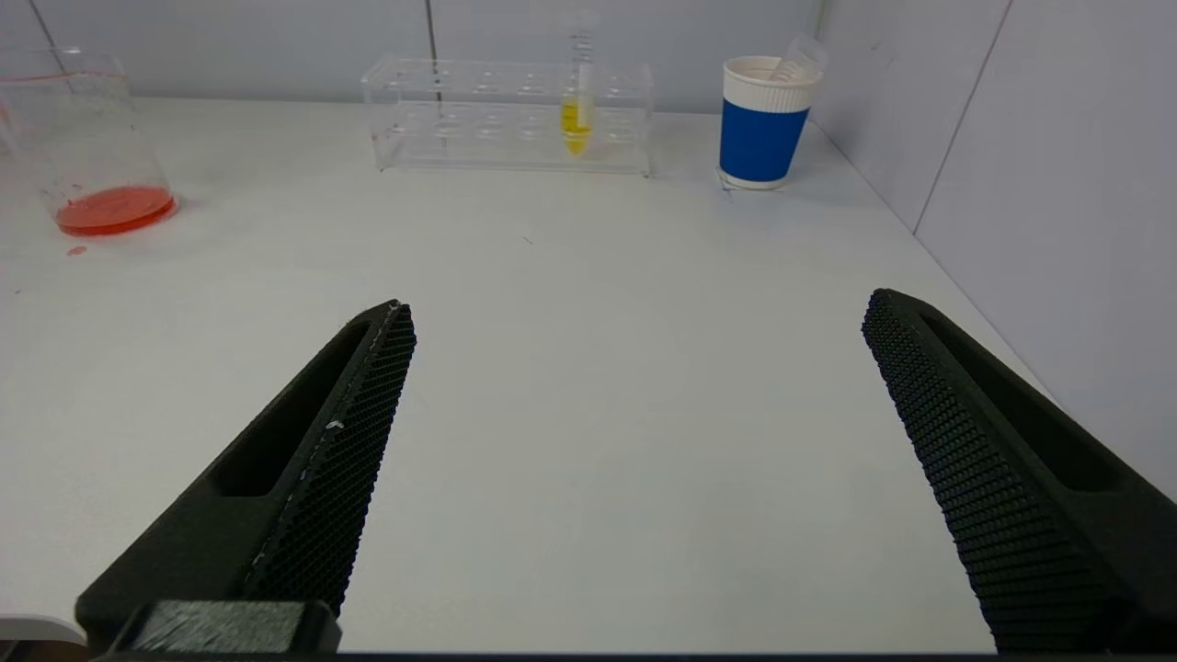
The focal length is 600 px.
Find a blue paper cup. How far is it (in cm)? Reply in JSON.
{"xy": [766, 104], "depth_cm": 45.5}
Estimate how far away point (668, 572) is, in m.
0.232
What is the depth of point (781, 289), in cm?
39.1
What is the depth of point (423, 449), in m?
0.276
